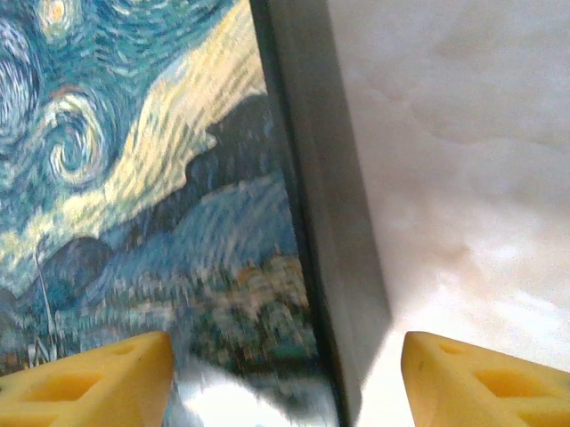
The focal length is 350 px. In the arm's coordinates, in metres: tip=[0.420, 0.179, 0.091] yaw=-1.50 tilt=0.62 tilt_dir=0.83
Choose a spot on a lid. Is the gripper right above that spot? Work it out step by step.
Lid: pixel (159, 222)
Going straight down, the gripper lands at: (287, 349)
Error right in the image ≈ -0.036 m
Error up in the image ≈ 0.034 m
Image right, in the arm's axes = (cos(yaw), sin(yaw)) = (cos(-1.50), sin(-1.50)) = (0.071, -0.997)
Image up, in the arm's axes = (-sin(yaw), cos(yaw)) = (0.997, 0.071)
Move = error right × image right + error up × image up = -0.036 × (0.071, -0.997) + 0.034 × (0.997, 0.071) = (0.031, 0.038) m
Goal = tip + move = (0.420, 0.179) + (0.031, 0.038) = (0.451, 0.217) m
Length of the move = √(0.031² + 0.038²) = 0.049 m
Lined up (within 0.02 m)? 0.049 ≥ 0.02, so no
